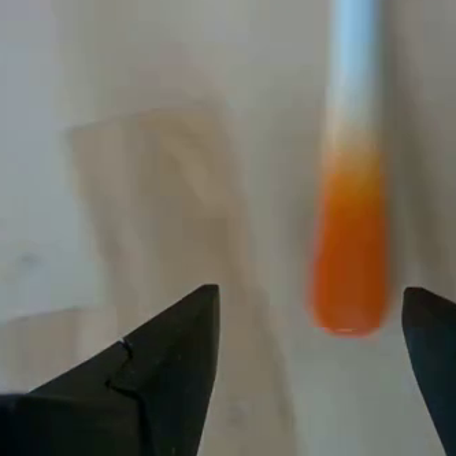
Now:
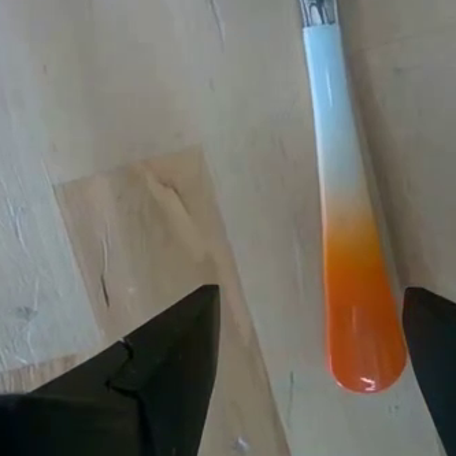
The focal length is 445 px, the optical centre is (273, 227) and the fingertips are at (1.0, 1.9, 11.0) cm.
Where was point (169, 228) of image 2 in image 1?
[181, 179]
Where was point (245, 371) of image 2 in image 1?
[252, 332]
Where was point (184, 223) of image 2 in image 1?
[197, 177]
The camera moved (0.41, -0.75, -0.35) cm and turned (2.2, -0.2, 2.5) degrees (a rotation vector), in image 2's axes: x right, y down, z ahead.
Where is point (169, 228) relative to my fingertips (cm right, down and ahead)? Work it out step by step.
Match in image 1: (181, 179)
Lens distortion: small
With the camera's turn undone = (181, 179) rotated by (-2.2, 0.2, -2.5) degrees = (181, 200)
Shift in y = 200 - 228 = -28 px
Pixels from centre = 200 - 227 = -27 px
Depth = (focal length * move down - pixels from centre * move ahead) / shift = (445 * (-0.75) - (-27) * (-0.35)) / (-28) = (-333.75 - 9.45) / (-28) = -343.2 / (-28) = 12.3 cm
Right of the camera = (x - centre x) * depth / focal length = (169 - 273) * 12.3 / 445 = -2.9 cm
Down from the camera = (y - centre y) * depth / focal length = (228 - 227) * 12.3 / 445 = 0.0 cm
Offset = (right, down, depth) - fingertips = (-2.9, 0.0, 12.3) - (1.0, 1.9, 11.0) = (-3.9, -1.9, 1.3) cm
Between the fingers? no
